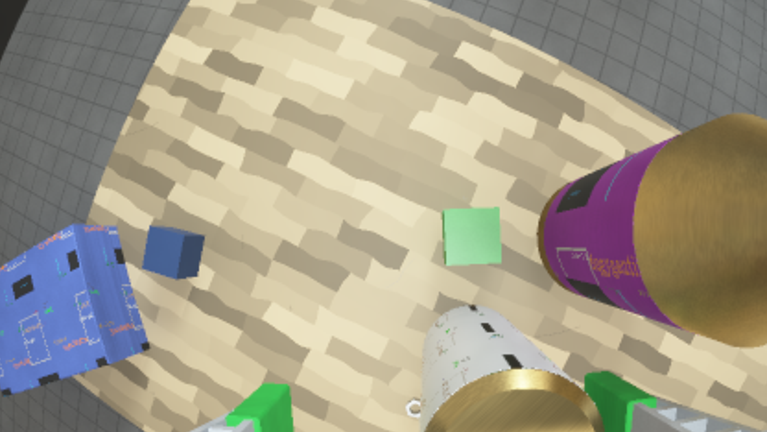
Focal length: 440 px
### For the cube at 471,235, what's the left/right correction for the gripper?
right 0.019 m

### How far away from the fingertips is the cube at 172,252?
0.169 m

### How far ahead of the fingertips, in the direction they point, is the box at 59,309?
0.060 m

